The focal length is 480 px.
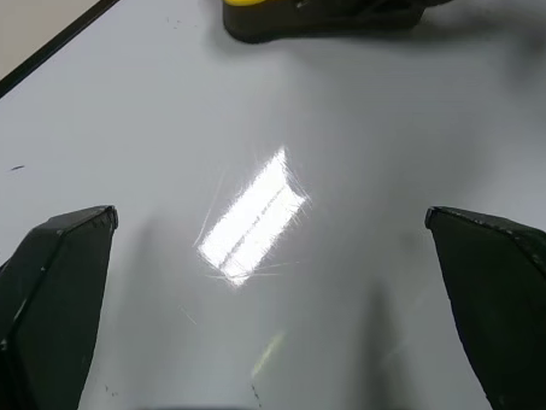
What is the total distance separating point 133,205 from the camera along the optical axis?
13.1 cm

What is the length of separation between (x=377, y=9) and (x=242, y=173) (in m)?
0.06

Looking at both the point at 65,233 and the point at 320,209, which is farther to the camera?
the point at 320,209

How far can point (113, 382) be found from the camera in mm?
110

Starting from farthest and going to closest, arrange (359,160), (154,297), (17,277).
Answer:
(359,160)
(154,297)
(17,277)

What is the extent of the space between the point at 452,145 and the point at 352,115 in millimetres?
33

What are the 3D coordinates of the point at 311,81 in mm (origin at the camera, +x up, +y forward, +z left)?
(41, 157, -13)

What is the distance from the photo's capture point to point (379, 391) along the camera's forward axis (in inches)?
4.64

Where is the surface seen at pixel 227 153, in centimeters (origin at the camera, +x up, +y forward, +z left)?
(1.5, 14.2, 1.4)

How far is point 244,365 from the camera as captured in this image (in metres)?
0.12

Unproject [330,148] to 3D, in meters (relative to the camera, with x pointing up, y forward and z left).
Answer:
(0.017, 0.147, -0.018)

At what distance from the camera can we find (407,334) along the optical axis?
0.12 meters

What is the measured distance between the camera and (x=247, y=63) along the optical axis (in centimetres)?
15.7

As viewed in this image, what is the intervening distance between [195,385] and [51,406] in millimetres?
50

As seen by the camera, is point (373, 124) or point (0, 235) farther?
point (373, 124)

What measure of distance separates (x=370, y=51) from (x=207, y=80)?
0.190 feet

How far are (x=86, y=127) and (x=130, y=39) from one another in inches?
1.47

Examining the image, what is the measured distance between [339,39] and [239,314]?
0.334 feet

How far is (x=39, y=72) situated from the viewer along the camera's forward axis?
146 millimetres

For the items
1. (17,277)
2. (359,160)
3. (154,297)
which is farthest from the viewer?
(359,160)

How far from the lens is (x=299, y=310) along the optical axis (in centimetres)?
12.4

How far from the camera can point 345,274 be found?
130 mm

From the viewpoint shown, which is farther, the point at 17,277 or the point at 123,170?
the point at 123,170
